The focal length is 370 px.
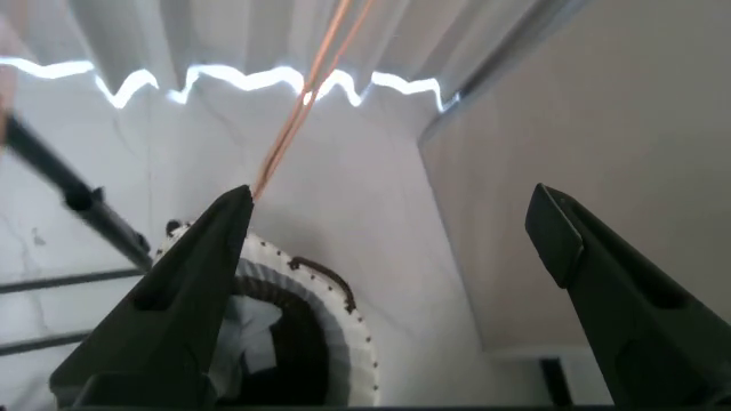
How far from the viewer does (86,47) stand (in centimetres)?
92.5

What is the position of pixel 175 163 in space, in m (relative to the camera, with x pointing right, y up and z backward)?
(-0.565, 0.121, -1.107)

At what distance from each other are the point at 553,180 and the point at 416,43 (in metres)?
0.622

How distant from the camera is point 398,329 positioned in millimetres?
1162

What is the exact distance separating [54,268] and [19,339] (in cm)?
17.1

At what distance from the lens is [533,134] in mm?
1029

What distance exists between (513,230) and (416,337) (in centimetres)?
44.9

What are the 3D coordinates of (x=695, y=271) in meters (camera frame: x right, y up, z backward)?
(0.663, -0.134, -0.730)

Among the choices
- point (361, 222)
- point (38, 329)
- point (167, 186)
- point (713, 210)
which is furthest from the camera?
point (361, 222)

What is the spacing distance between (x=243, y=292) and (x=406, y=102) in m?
0.939

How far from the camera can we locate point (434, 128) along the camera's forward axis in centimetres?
137.4

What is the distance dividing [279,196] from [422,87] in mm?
748

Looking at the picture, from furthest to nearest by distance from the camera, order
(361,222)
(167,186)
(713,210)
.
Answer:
(361,222), (167,186), (713,210)

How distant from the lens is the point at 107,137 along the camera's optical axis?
1.069m

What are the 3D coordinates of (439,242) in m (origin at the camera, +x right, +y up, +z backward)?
(0.269, -0.136, -1.315)

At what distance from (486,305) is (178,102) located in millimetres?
1188

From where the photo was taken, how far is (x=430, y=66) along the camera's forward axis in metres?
1.366

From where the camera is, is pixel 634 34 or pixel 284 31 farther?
pixel 284 31

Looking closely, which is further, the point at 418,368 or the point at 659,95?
the point at 418,368

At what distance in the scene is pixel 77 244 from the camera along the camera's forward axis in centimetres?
95.8

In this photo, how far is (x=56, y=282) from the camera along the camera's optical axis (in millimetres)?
917

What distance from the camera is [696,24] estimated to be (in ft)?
2.290

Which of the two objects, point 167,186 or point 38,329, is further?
point 167,186
